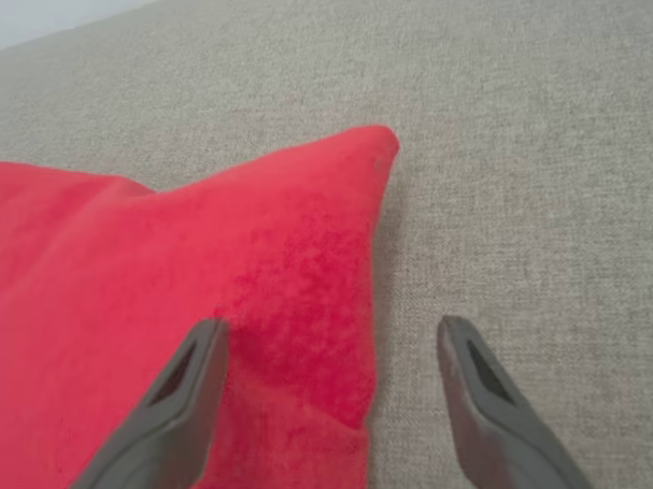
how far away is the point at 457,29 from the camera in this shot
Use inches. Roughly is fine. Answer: I'd say 8 in.
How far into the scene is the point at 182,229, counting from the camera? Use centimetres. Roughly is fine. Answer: Close to 14 cm.
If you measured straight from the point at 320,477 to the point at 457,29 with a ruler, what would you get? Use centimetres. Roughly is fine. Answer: Somewhere around 17 cm.
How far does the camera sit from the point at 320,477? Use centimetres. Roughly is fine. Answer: The camera is 11 cm from the point at 320,477.
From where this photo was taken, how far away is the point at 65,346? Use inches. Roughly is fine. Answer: About 5 in from the camera.
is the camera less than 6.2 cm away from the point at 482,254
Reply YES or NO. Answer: NO
